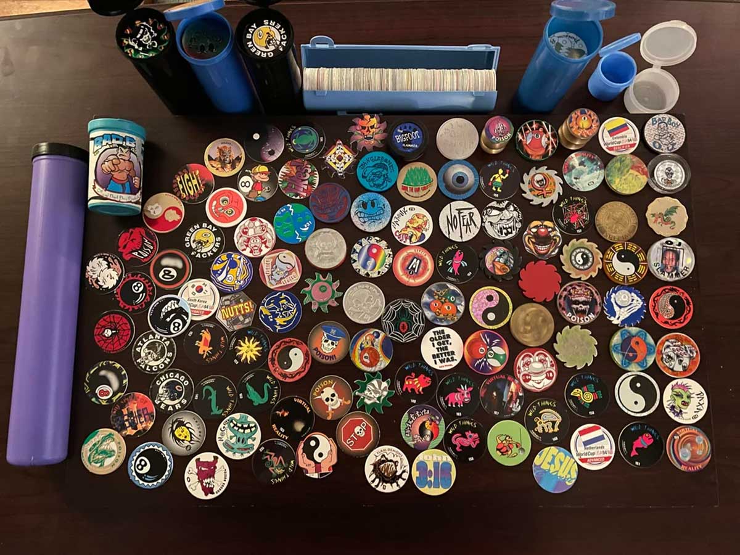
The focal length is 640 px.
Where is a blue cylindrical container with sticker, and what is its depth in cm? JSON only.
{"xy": [115, 166], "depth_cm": 54.1}
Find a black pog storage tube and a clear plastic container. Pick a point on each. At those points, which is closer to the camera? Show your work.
Black pog storage tube: pixel (160, 60), depth ≈ 52.0 cm
Clear plastic container: pixel (655, 77), depth ≈ 62.0 cm
Compare the depths: 52.0 < 62.0
Closer: black pog storage tube
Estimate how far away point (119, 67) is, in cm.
62.2
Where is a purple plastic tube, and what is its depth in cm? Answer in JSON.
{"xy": [48, 309], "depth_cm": 54.1}
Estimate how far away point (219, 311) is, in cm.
56.0
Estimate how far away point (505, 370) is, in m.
0.557
